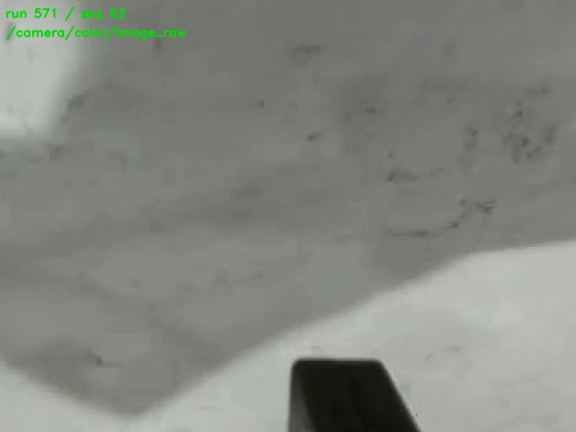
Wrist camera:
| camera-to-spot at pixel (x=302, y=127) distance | 21.5 cm |
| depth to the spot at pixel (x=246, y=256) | 23.9 cm |
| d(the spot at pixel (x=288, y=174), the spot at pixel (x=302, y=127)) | 1.3 cm |
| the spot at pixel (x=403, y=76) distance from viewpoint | 21.1 cm |
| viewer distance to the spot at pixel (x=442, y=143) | 22.5 cm |
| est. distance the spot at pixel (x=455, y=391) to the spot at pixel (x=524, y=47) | 11.8 cm |
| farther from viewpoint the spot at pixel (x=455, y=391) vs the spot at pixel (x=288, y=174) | the spot at pixel (x=455, y=391) |
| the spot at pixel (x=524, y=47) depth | 21.1 cm |
